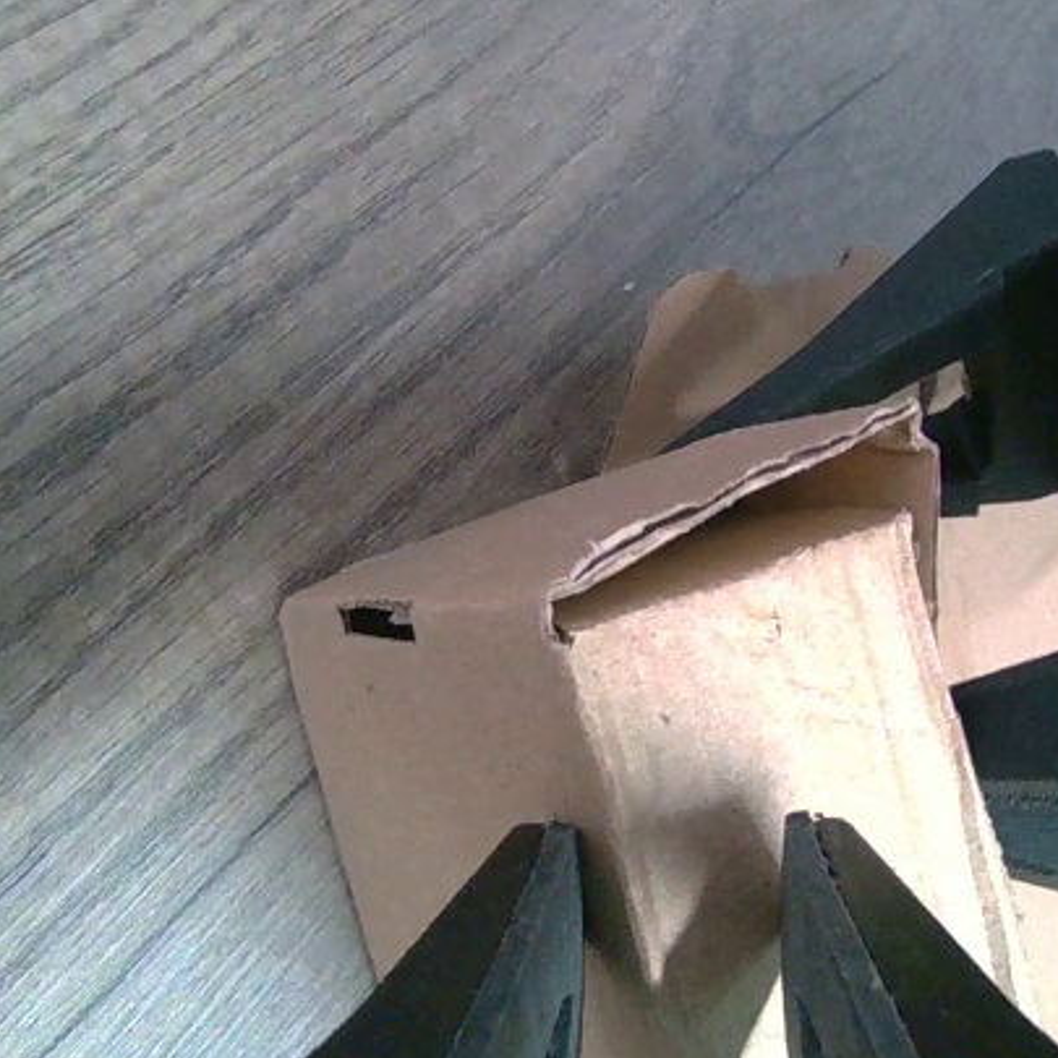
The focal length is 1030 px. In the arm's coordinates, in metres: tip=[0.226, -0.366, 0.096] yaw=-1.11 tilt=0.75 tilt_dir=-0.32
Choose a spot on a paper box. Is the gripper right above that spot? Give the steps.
Paper box: pixel (675, 654)
Spot straight below the gripper: (683, 880)
Error right in the image ≈ -0.003 m
Error up in the image ≈ 0.021 m
Image right, in the arm's axes = (cos(yaw), sin(yaw)) = (cos(-1.11), sin(-1.11)) = (0.445, -0.896)
Image up, in the arm's axes = (-sin(yaw), cos(yaw)) = (0.896, 0.445)
Move = error right × image right + error up × image up = -0.003 × (0.445, -0.896) + 0.021 × (0.896, 0.445) = (0.017, 0.012) m
Target = tip + move = (0.226, -0.366) + (0.017, 0.012) = (0.243, -0.354) m
Length of the move = √(0.017² + 0.012²) = 0.021 m
Lined up (within 0.02 m)? 0.021 ≥ 0.02, so no
